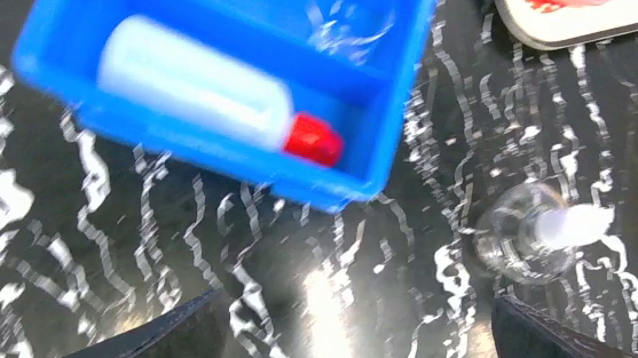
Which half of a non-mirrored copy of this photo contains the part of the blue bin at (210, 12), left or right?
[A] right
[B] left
B

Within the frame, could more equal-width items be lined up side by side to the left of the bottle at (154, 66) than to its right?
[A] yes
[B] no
B

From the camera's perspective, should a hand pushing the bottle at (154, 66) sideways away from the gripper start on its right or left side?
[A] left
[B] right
B

